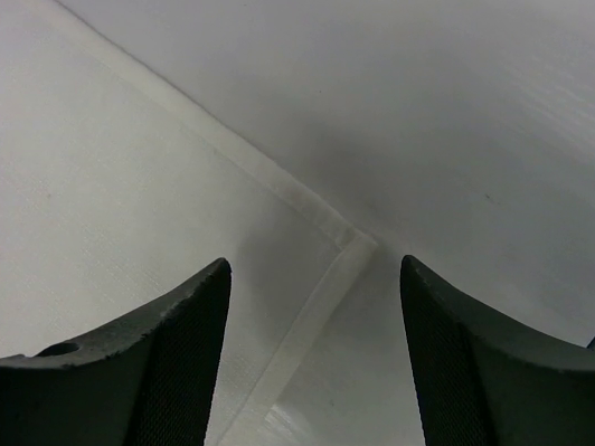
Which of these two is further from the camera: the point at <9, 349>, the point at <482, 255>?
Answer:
point at <9, 349>
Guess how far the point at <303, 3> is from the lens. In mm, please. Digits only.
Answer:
167
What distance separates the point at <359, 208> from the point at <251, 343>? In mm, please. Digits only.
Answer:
64
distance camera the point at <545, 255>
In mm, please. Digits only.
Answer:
147
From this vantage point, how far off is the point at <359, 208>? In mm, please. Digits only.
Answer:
159
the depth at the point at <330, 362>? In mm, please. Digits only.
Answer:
158
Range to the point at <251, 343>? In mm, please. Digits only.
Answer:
164
